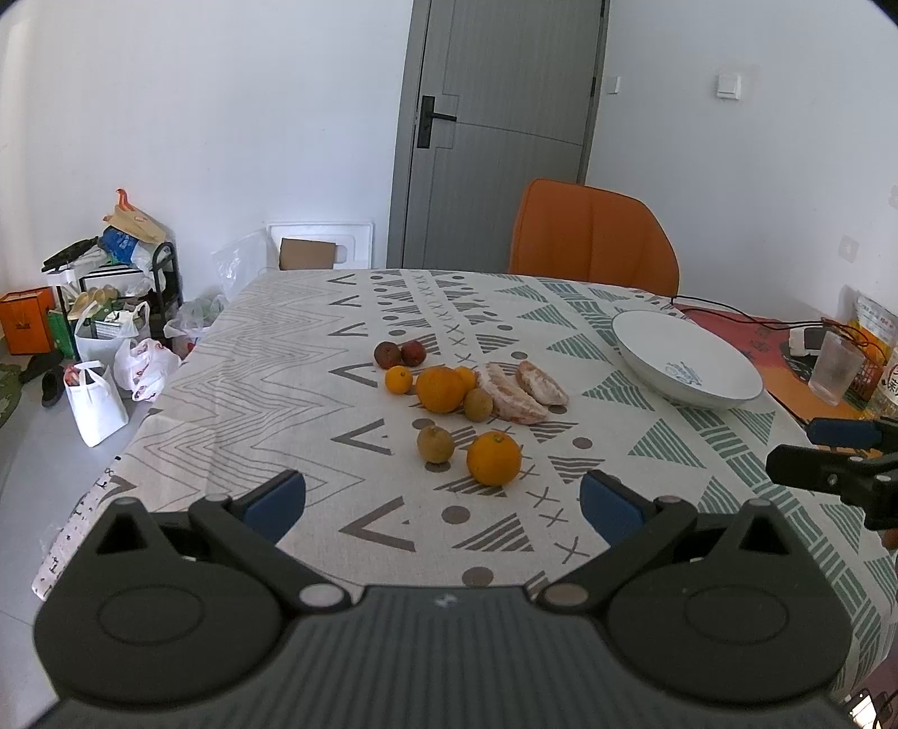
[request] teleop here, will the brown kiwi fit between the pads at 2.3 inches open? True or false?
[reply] True.
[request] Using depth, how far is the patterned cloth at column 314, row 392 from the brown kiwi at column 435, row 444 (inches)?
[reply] 4.9
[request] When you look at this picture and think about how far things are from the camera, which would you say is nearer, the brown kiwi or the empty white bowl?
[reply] brown kiwi
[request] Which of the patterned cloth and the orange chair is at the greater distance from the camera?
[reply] orange chair
